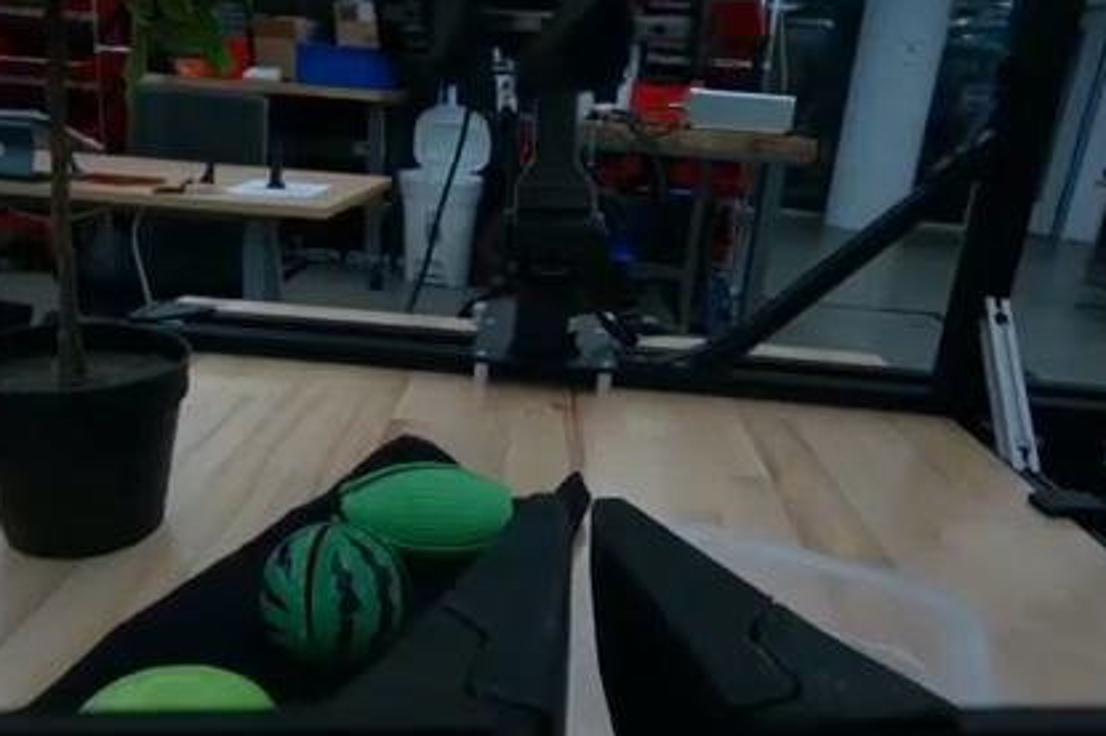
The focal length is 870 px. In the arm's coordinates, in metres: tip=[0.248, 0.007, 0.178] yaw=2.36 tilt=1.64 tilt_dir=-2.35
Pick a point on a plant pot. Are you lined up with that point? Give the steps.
Plant pot: pixel (67, 444)
Spot straight below the gripper: below the picture
Error right in the picture ≈ -0.219 m
Error up in the picture ≈ 0.303 m
Picture right, in the arm's axes = (cos(yaw), sin(yaw)) = (cos(2.36), sin(2.36)) = (-0.710, 0.704)
Picture up, in the arm's axes = (-sin(yaw), cos(yaw)) = (-0.704, -0.710)
Move = error right · picture right + error up · picture up = -0.219 · (-0.710, 0.704) + 0.303 · (-0.704, -0.710) = (-0.058, -0.369) m
New position = tip + move = (0.248, 0.007) + (-0.058, -0.369) = (0.190, -0.362) m
Length of the move = √((-0.058)² + (-0.369)²) = 0.374 m
Lined up (within 0.02 m)? 0.374 ≥ 0.02, so no
